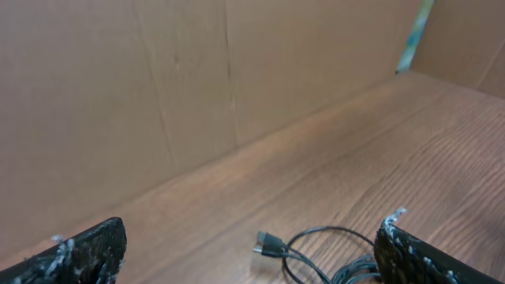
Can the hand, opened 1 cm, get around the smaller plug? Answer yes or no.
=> No
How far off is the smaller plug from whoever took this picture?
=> About 37.4 cm
